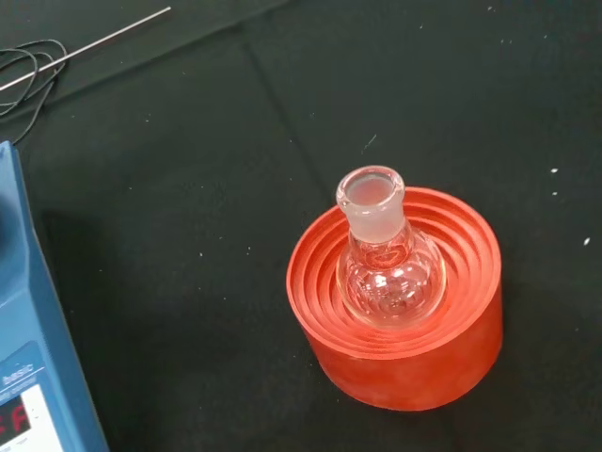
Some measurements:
> How far is the spot at (527,427) from the spot at (525,201)? Use centimetres.
12.7 cm or so.
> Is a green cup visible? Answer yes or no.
no
> How far away from the viewer does the flask sit? Use centimetres.
Its depth is about 24.2 cm.
